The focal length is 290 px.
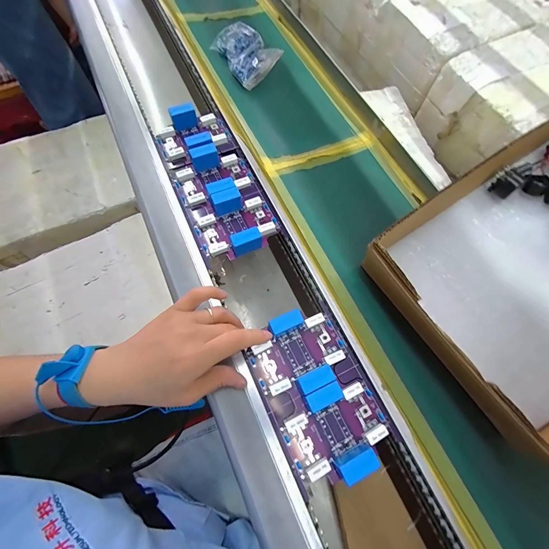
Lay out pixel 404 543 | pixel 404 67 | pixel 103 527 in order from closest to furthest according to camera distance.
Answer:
pixel 103 527
pixel 404 543
pixel 404 67

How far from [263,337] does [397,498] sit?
0.933 feet

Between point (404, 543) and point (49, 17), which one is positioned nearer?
point (404, 543)

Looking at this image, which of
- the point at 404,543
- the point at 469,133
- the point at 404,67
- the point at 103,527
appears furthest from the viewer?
the point at 404,67

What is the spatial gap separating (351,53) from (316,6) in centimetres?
17.0

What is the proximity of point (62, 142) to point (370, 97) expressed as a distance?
0.71 meters

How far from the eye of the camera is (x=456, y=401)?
0.919ft

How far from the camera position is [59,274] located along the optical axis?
578 mm

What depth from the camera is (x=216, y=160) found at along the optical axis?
15.98 inches

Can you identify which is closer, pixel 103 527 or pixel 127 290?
pixel 103 527

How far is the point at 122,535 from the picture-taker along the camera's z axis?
22.6 centimetres

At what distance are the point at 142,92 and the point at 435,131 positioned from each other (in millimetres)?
1503

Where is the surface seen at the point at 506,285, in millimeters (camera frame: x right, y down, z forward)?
(253, 12, 311)

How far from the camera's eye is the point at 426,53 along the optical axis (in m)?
0.47

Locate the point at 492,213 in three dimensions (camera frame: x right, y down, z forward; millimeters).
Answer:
(257, -71, 336)

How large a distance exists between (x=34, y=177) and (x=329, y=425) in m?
0.82

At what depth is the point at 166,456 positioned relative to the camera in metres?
0.40

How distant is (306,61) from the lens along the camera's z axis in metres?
0.54

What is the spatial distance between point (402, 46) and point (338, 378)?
1.883ft

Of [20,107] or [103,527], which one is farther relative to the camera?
[20,107]

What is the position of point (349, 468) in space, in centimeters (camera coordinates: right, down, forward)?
(6.7, 17.3, 25.4)

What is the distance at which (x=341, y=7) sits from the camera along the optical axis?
59.5cm

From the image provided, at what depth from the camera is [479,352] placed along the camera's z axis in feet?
0.97
